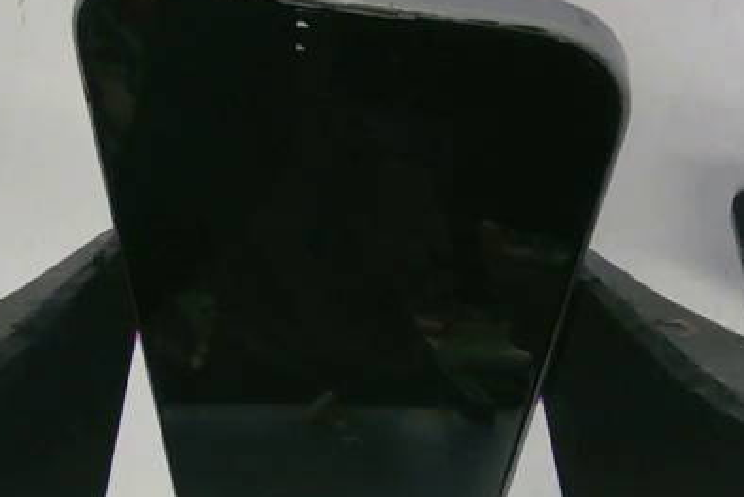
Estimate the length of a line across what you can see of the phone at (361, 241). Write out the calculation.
True size ≈ 7.0 cm
Endpoints: (104, 180), (569, 291)
Size in pixels = √((569 − 104)² + (291 − 180)²) = 478 px
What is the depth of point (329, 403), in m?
0.147
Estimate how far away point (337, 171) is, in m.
0.111
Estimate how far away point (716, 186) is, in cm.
33.9
